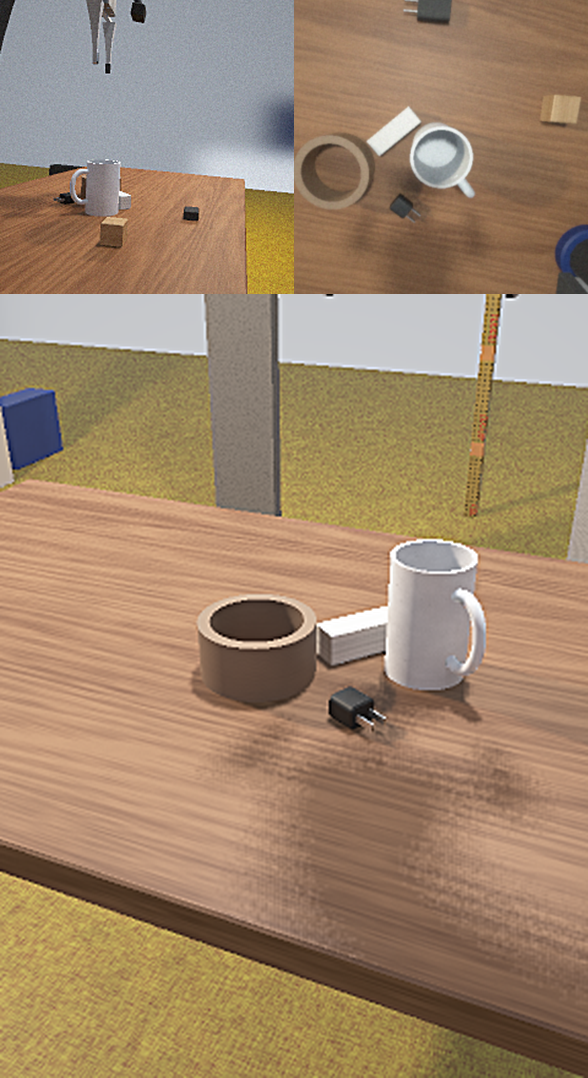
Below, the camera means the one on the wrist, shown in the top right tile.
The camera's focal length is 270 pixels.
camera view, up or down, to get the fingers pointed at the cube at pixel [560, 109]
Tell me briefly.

Up, as the camera sees it.

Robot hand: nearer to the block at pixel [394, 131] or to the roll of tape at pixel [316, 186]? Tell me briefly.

The block is the closer one.

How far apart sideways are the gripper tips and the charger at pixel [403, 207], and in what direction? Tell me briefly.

Roughly 0.026 m to the left for the charger at pixel [403, 207].

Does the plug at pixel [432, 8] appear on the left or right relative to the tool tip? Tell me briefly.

Going by the photo, right.

